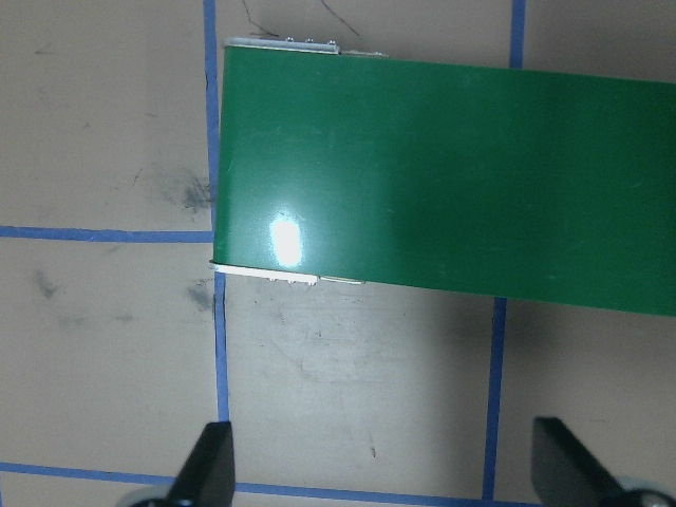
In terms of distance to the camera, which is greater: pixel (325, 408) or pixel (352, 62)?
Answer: Pixel (325, 408).
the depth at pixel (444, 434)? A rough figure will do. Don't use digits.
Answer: Seventeen inches.
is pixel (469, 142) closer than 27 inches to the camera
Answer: Yes.
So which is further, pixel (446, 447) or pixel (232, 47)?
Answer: Pixel (446, 447).
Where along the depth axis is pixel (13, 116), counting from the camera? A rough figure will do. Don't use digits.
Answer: Seventeen inches.
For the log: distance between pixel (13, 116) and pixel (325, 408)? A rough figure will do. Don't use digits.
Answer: Fifteen inches.
